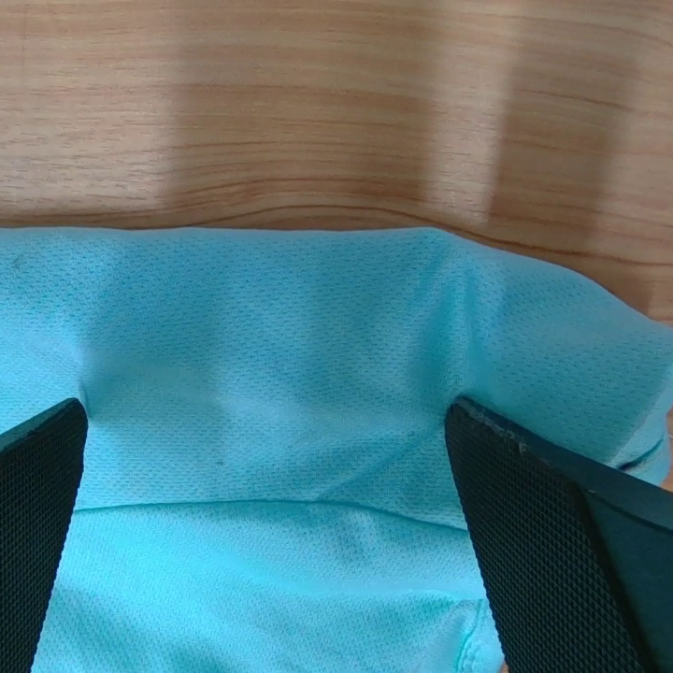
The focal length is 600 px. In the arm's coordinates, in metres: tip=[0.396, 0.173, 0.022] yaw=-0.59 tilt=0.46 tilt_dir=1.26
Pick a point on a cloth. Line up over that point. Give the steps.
Cloth: pixel (264, 353)
Going straight down, the gripper lands at: (269, 403)
Error right in the image ≈ 0.000 m
Error up in the image ≈ 0.017 m
Image right, in the arm's axes = (cos(yaw), sin(yaw)) = (cos(-0.59), sin(-0.59)) = (0.831, -0.556)
Image up, in the arm's axes = (-sin(yaw), cos(yaw)) = (0.556, 0.831)
Move = error right × image right + error up × image up = 0.000 × (0.831, -0.556) + 0.017 × (0.556, 0.831) = (0.009, 0.014) m
Goal = tip + move = (0.396, 0.173) + (0.009, 0.014) = (0.405, 0.187) m
Length of the move = √(0.009² + 0.014²) = 0.017 m
Lined up already (within 0.02 m)? 0.017 < 0.02, so yes
